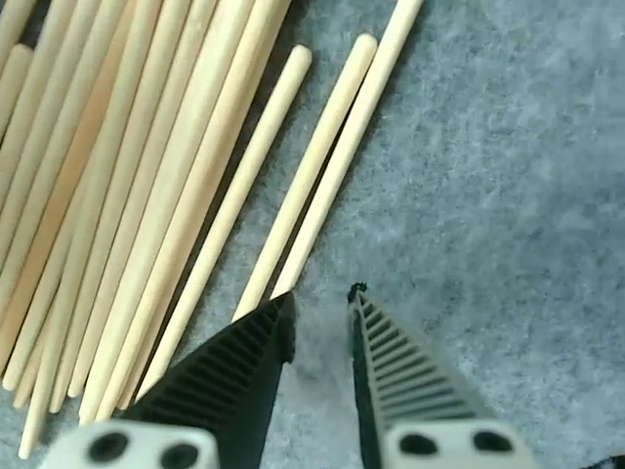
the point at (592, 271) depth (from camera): 13.7cm
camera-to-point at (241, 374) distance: 9.8cm
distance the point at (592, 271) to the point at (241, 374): 11.2cm
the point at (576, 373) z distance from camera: 15.3cm
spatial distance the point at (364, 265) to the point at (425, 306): 2.5cm
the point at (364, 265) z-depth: 14.2cm
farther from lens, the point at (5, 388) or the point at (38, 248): the point at (5, 388)
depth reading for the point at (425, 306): 14.6cm
